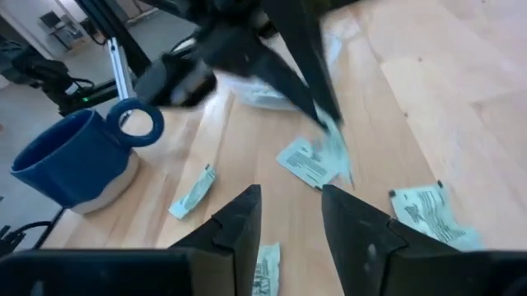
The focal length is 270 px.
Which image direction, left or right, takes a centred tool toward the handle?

left

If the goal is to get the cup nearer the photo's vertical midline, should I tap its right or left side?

left

